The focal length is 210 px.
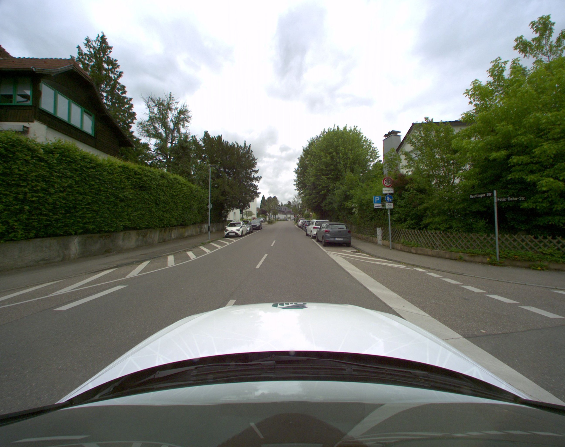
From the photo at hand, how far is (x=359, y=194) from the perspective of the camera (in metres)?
15.5

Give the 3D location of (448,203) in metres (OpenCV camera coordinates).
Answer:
(7.81, -0.87, 10.16)

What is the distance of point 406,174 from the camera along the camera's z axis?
40.0ft

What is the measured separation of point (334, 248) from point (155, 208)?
1129 cm

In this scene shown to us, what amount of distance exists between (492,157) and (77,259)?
54.6 feet

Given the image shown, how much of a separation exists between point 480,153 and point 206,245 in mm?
14622

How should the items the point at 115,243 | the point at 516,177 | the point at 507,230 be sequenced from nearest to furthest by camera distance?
the point at 516,177, the point at 507,230, the point at 115,243

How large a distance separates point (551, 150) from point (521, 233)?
3477 mm

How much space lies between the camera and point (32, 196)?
738 cm

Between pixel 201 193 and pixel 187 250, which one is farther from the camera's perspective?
pixel 201 193

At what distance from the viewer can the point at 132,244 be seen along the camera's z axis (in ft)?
39.6

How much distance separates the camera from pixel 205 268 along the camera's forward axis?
7.37m

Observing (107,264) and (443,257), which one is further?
(443,257)

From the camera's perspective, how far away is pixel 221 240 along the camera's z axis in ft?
57.1

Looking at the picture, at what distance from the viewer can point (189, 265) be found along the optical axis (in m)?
8.00

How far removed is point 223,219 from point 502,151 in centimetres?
2708

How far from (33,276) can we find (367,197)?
1612 cm

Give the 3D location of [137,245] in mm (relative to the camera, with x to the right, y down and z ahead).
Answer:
(-8818, 1366, 12492)

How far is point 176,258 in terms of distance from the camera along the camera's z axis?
9.77m

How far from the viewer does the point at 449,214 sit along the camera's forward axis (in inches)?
400

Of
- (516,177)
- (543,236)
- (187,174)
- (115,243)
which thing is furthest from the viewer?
(187,174)

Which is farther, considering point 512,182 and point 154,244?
point 154,244

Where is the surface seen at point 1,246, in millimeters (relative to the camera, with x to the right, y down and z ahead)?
(-9585, 817, 7109)
